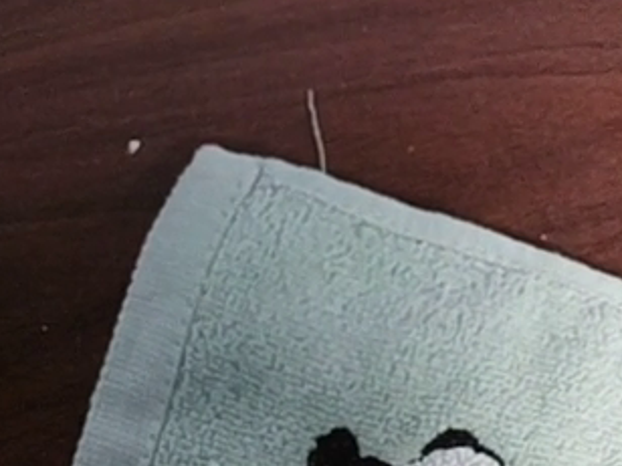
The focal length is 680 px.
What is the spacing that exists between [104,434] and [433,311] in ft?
0.238

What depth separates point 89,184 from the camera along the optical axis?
0.145 m

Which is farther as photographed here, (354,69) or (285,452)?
(354,69)

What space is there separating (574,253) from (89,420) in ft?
0.366

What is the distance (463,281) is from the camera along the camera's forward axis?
140 mm

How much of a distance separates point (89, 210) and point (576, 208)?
110 mm

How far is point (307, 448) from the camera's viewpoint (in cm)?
13.1

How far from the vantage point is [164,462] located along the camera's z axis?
0.129m

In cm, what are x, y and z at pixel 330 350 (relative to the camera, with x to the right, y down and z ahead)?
(0.4, 2.4, 13.6)

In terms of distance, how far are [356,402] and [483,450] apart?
0.029m

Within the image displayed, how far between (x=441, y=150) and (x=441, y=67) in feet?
0.068

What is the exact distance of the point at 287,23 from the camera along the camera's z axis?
0.509 feet

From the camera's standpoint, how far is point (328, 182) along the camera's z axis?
0.473ft

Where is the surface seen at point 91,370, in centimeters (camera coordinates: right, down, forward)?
(-4.6, 2.9, 13.7)

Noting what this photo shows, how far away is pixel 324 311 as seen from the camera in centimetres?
13.9

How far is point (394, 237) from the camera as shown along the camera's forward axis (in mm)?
141

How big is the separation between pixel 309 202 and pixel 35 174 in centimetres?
6.3

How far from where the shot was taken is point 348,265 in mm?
141

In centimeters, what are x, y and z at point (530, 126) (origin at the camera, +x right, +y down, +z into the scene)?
(5.1, -2.5, 15.2)

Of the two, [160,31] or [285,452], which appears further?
[160,31]
